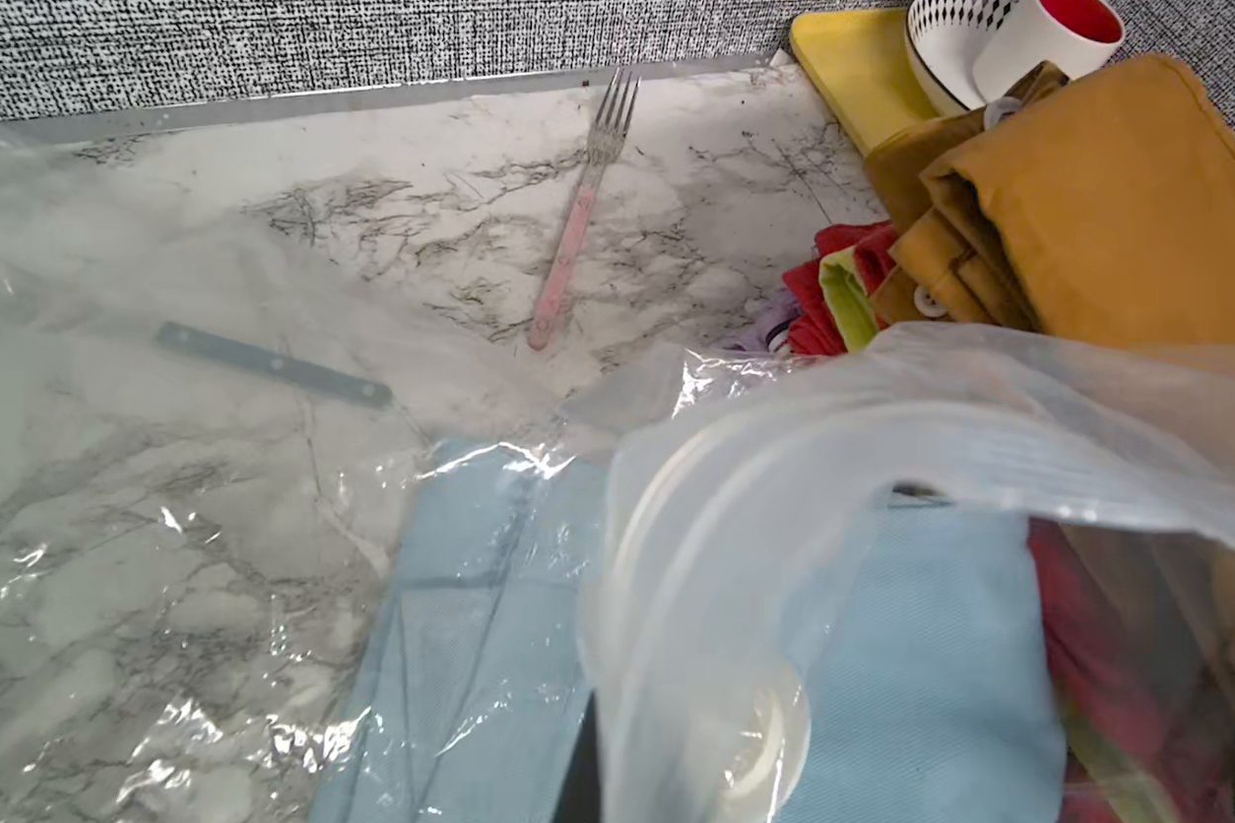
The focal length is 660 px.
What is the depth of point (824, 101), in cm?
54.5
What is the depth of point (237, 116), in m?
0.40
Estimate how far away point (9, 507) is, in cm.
27.5
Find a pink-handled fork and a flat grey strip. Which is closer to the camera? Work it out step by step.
Pink-handled fork: pixel (583, 221), depth ≈ 42.2 cm
Flat grey strip: pixel (270, 363), depth ≈ 33.1 cm
Comparison: 33.1 < 42.2
Closer: flat grey strip
